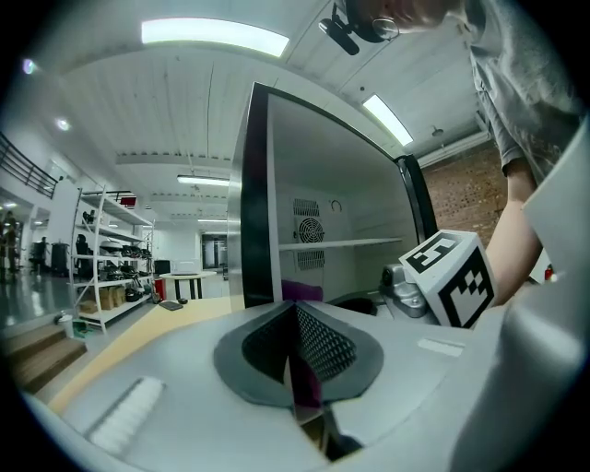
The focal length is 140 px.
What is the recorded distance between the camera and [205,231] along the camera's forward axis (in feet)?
13.469

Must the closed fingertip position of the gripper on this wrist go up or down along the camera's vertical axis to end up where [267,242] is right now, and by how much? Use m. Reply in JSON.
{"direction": "up", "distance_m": 0.047}

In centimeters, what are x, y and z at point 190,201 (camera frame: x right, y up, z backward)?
(-303.2, 96.5, -343.3)

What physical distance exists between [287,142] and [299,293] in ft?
0.798

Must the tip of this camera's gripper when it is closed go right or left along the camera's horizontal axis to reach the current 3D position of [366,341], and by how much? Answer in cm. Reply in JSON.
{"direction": "right", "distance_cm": 2.3}

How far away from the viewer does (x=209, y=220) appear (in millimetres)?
4147

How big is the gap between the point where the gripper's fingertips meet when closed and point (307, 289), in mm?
25

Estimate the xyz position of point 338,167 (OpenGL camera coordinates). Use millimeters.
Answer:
(108, 165, -314)

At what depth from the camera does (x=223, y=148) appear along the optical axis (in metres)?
2.063

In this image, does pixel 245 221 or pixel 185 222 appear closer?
pixel 245 221

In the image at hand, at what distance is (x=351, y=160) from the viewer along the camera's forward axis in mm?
288

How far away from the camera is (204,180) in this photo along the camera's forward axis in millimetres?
2341

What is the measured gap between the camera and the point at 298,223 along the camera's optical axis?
366mm

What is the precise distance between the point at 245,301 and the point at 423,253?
0.188 meters

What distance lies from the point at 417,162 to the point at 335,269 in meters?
0.391

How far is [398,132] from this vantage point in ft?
4.645

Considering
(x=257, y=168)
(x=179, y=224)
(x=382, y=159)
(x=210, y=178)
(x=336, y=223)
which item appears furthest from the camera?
(x=179, y=224)

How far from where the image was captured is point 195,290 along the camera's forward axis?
2.038 metres

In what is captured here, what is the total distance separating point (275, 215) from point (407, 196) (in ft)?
1.222

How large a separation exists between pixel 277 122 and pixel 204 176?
2932 millimetres

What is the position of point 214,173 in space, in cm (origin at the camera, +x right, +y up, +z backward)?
(-166.1, 125.7, -250.6)

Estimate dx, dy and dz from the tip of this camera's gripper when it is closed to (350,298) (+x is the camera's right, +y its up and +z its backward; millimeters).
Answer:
(64, -29, -54)

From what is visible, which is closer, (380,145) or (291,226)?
(291,226)

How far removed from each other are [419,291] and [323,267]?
293 millimetres

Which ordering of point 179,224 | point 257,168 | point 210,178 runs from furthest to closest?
point 179,224, point 210,178, point 257,168

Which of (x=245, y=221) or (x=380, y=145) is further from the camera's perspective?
(x=380, y=145)

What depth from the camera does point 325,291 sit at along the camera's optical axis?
38.0 cm
